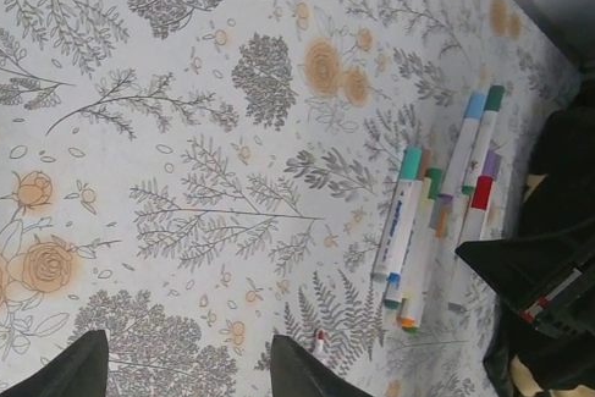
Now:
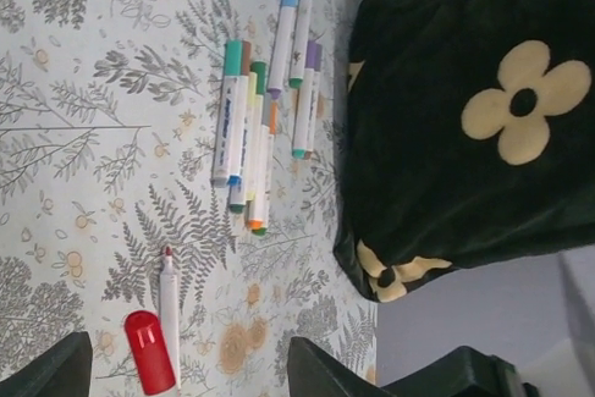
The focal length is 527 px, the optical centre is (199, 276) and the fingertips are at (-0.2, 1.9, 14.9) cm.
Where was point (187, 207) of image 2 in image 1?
[344, 296]
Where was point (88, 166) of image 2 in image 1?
[265, 248]
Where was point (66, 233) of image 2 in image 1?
[236, 305]
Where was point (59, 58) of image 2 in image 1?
[258, 154]
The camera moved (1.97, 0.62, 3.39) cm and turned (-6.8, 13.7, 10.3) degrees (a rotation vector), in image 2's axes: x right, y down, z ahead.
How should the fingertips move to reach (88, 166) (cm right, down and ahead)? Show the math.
In image 1: (265, 248)
Lens distortion: small
Corrected for the turn = (265, 248) rotated by (6.8, -13.7, -10.3) degrees = (127, 184)
Parallax in x = 127 - 88 = 39 px
Pixels from centre = 127 - 199 = -72 px
Depth = (focal length * move right - pixels from centre * move ahead) / parallax = (527 * 1.97 - (-72) * 3.39) / 39 = (1038.19 - (-244.08)) / 39 = 1282.27 / 39 = 32.9 cm
Right of the camera = (x - centre x) * depth / focal length = (88 - 199) * 32.9 / 527 = -6.9 cm
Down from the camera = (y - centre y) * depth / focal length = (166 - 276) * 32.9 / 527 = -6.9 cm
From the fingertips = (right, down, depth) - fingertips = (-6.9, -6.9, 32.9) - (-0.2, 1.9, 14.9) = (-6.7, -8.8, 18.0) cm
Between the fingers? no
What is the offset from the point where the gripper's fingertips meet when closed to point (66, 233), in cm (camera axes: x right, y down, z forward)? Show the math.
In image 1: (236, 305)
Lens distortion: small
Corrected for the turn = (236, 305) rotated by (6.8, -13.7, -10.3) degrees = (109, 247)
Parallax in x = 109 - 66 = 43 px
Pixels from centre = 109 - 199 = -90 px
Depth = (focal length * move right - pixels from centre * move ahead) / parallax = (527 * 1.97 - (-90) * 3.39) / 43 = (1038.19 - (-305.1)) / 43 = 1343.29 / 43 = 31.2 cm
Right of the camera = (x - centre x) * depth / focal length = (66 - 199) * 31.2 / 527 = -7.9 cm
Down from the camera = (y - centre y) * depth / focal length = (233 - 276) * 31.2 / 527 = -2.5 cm
From the fingertips = (right, down, depth) - fingertips = (-7.9, -2.5, 31.2) - (-0.2, 1.9, 14.9) = (-7.7, -4.4, 16.3) cm
Between the fingers? no
